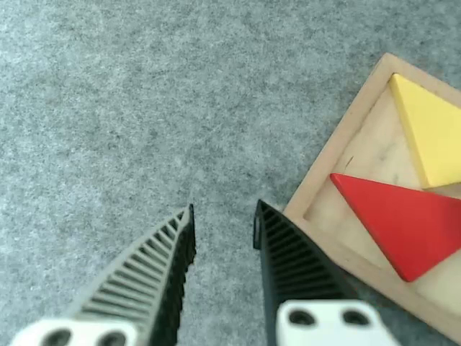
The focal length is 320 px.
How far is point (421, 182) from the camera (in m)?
0.184
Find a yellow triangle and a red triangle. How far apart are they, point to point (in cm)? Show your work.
Yellow triangle: pixel (431, 120), depth ≈ 18.5 cm
Red triangle: pixel (413, 225), depth ≈ 17.6 cm
Gap across the image ≈ 6.0 cm
Depth gap = 18.5 − 17.6 = 0.9 cm
Distance = √(gap across the image² + depth gap²) = √(6.0² + 0.9²) = 6.1 cm
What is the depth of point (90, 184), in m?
0.194
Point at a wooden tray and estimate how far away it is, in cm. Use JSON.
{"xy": [367, 148], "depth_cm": 18.9}
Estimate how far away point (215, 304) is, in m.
0.178
